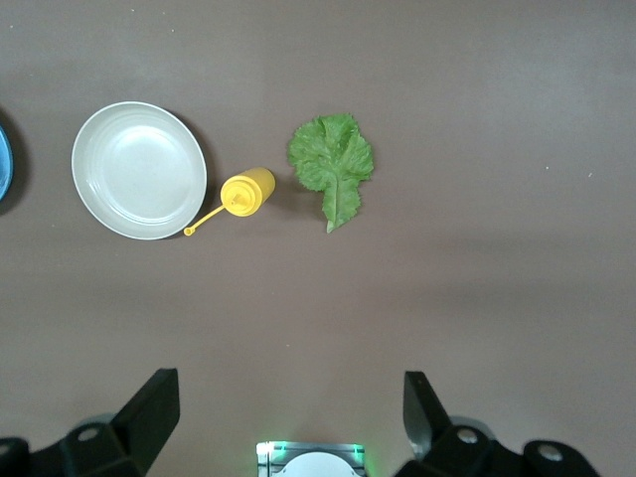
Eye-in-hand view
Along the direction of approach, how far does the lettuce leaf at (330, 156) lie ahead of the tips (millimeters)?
402 millimeters
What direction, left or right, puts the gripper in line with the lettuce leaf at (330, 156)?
right
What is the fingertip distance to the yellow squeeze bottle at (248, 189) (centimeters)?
29.7 centimeters
